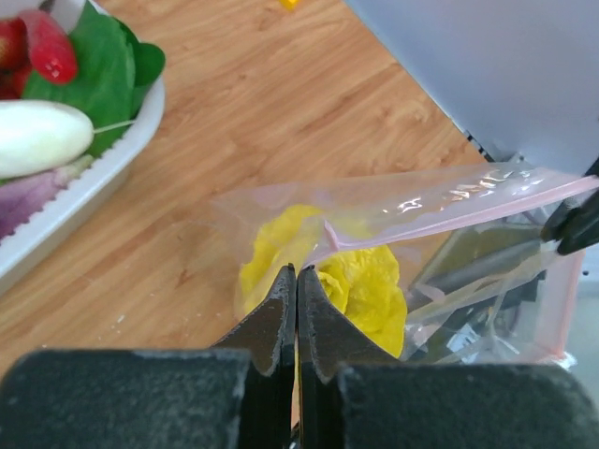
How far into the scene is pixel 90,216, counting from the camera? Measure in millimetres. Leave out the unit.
435

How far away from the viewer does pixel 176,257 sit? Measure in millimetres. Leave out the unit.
454

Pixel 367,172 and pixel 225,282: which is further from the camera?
pixel 367,172

